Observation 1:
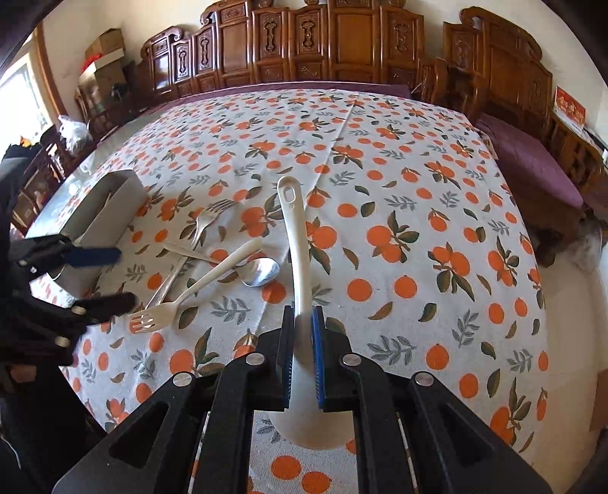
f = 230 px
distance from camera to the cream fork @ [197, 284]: 20.2 centimeters.
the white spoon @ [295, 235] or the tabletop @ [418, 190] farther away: The tabletop.
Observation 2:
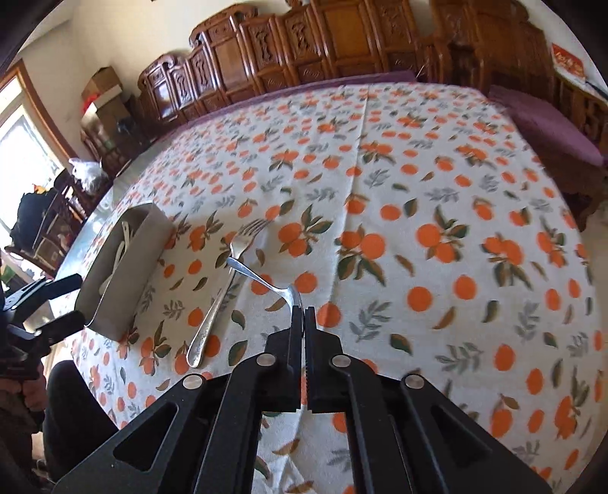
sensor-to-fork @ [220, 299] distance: 21.6 centimeters.
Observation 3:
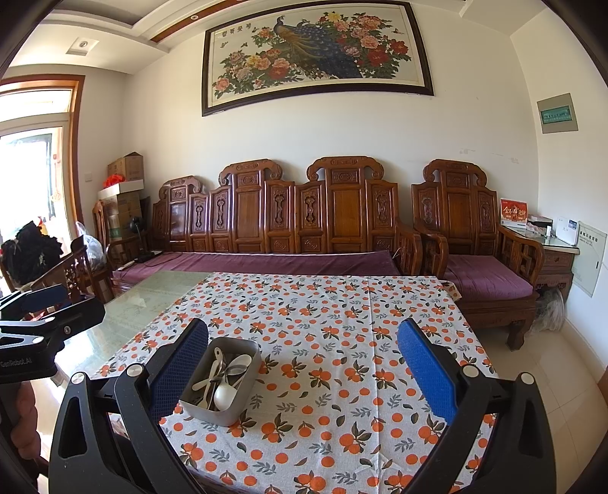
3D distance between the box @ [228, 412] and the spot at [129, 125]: 286.4 centimeters.
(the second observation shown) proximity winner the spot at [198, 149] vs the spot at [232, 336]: The spot at [232, 336].
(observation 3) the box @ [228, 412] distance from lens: 32.3 centimeters.
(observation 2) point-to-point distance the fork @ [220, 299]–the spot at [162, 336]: 8.8 centimeters.
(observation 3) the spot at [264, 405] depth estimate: 38.4 centimeters.
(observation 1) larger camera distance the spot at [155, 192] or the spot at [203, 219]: The spot at [155, 192].
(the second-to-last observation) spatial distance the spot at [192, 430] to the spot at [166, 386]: 18.8 centimeters.
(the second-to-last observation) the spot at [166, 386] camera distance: 17.9 centimeters.
